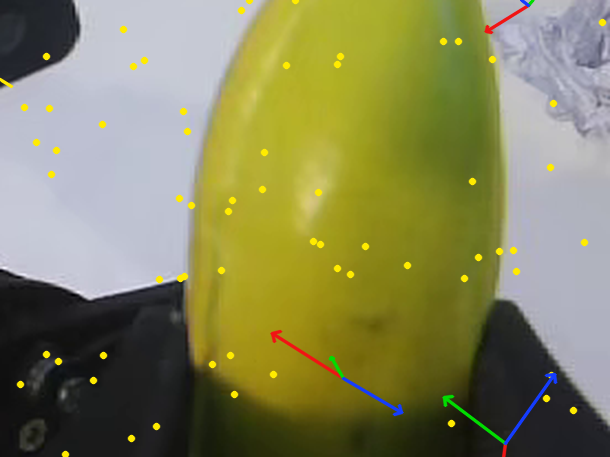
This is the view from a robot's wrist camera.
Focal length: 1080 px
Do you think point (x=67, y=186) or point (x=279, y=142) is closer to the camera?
point (x=279, y=142)
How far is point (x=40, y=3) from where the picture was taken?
194 millimeters
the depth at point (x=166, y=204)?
564 millimeters
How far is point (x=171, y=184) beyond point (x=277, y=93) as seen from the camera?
475 millimeters
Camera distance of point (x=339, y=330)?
94 millimeters
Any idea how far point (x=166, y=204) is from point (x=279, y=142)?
477 millimeters
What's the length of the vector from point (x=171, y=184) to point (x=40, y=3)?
374 millimeters
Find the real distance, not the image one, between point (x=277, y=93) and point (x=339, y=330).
21 millimeters
